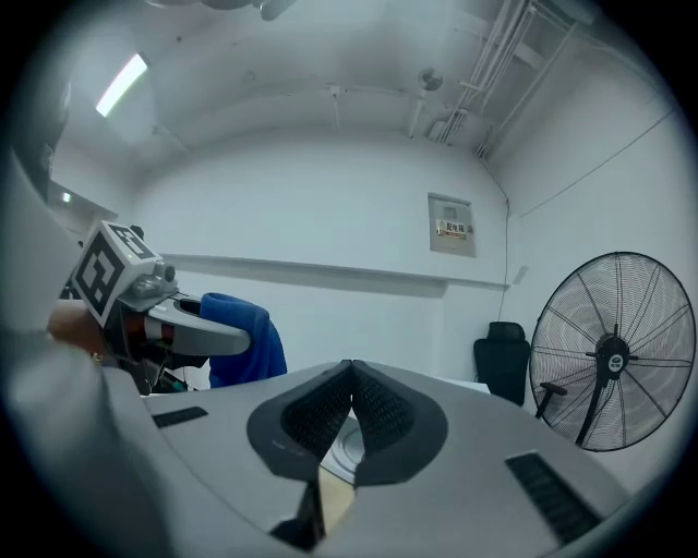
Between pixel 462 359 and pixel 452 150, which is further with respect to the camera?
pixel 452 150

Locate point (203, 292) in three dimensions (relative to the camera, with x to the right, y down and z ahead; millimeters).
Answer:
(-1435, 134, 1292)

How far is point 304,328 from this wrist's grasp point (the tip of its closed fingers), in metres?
1.265

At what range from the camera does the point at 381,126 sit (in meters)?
1.440

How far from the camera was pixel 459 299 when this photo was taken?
124.0cm

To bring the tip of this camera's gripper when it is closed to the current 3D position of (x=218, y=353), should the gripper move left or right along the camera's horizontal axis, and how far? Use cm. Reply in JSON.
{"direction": "left", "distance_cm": 11.3}

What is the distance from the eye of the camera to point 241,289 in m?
1.304

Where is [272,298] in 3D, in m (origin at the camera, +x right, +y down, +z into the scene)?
(-0.655, 0.161, 1.299)

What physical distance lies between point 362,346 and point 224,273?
141.1 centimetres

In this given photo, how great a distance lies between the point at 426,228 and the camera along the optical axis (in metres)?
1.258

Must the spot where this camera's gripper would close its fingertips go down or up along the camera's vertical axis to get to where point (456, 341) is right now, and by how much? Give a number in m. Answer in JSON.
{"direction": "down", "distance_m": 0.476}

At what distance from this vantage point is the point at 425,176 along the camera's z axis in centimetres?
134.1

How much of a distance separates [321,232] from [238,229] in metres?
0.754

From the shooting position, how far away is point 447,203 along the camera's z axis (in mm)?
1321

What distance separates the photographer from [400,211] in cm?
127.5

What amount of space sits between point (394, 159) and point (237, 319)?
5.883 feet

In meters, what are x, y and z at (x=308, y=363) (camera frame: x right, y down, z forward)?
(-0.342, 0.688, 1.228)

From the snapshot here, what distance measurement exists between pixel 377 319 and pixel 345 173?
130.0cm

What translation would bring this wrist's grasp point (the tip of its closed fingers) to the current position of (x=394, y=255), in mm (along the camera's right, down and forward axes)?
(341, -230, 1110)

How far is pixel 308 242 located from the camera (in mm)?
1227

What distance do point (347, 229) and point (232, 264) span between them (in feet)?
3.593

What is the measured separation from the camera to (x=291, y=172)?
4.353 feet

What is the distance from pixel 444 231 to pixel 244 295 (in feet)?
5.987
